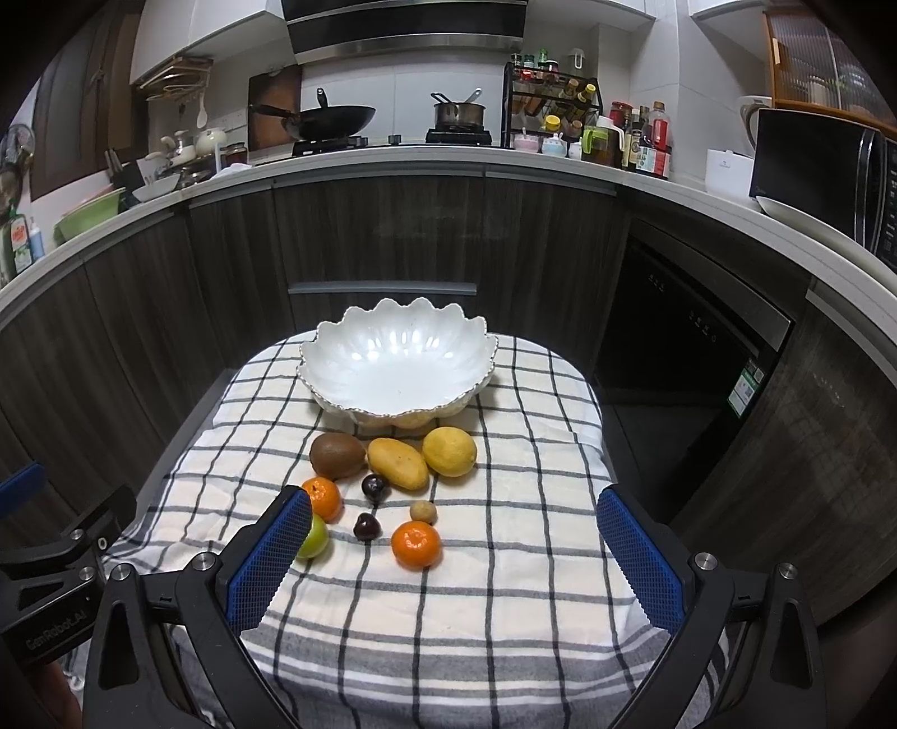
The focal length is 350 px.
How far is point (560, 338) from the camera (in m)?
1.052
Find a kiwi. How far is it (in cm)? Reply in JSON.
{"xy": [338, 455], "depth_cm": 35.6}
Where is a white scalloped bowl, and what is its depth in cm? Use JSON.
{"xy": [400, 362], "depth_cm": 55.6}
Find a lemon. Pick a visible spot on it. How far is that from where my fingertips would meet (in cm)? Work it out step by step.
Where the fingertips would meet: pixel (456, 480), depth ≈ 12.9 cm
Lemon: pixel (449, 452), depth ≈ 36.2 cm
Ahead = object depth - fingertip depth = 36.2 - 12.9 = 23.3 cm
Right of the fingertips ≈ -0.5 cm
Down from the fingertips ≈ 3.4 cm
Distance = sqrt(ahead^2 + right^2 + down^2) = sqrt(23.3^2 + (-0.5)^2 + 3.4^2) = 23.6 cm
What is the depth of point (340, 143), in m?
0.879
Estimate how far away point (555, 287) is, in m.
0.945
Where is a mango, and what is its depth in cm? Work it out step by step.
Location: (398, 463)
Edges: (367, 454), (429, 475)
Span in pixels = sqrt((429 - 367)^2 + (475 - 454)^2) = 65 px
Actual span ≈ 7.3 cm
Distance = focal length * actual span / span in pixels = 350 * 7.3 / 65 = 39.3 cm
